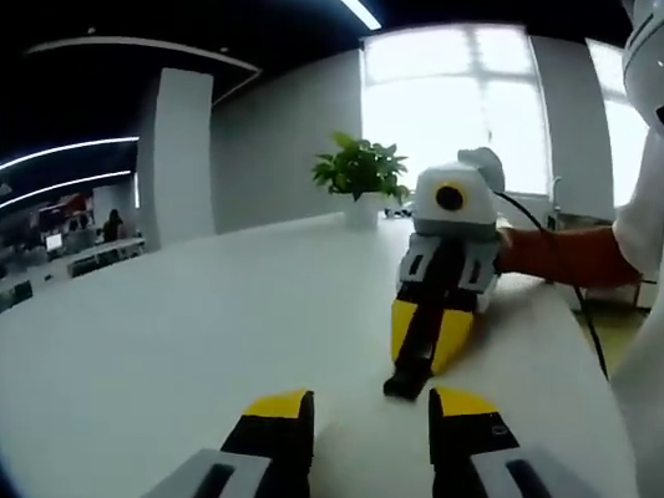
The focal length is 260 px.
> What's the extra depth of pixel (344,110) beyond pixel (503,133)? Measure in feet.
2.3
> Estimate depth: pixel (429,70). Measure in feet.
6.5
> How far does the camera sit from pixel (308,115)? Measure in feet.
8.7
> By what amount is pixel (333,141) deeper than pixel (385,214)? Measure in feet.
4.2
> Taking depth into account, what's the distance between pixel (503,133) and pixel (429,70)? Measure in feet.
3.1
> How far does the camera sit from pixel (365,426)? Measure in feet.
0.4
